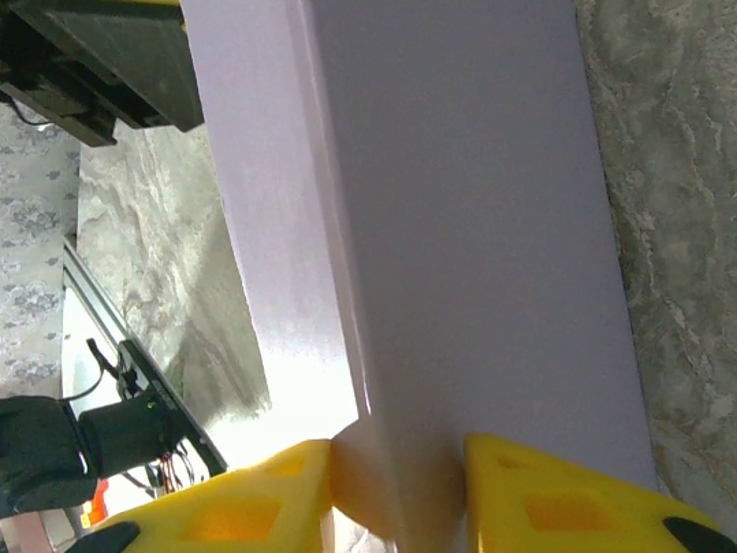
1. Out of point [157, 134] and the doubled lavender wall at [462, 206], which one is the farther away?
point [157, 134]
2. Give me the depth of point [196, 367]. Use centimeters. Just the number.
45.7
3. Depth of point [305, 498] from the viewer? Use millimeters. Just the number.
71
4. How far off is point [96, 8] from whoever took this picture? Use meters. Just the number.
0.137
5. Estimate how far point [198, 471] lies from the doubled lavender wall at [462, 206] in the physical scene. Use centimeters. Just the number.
43.4
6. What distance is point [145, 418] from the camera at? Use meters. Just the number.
0.490
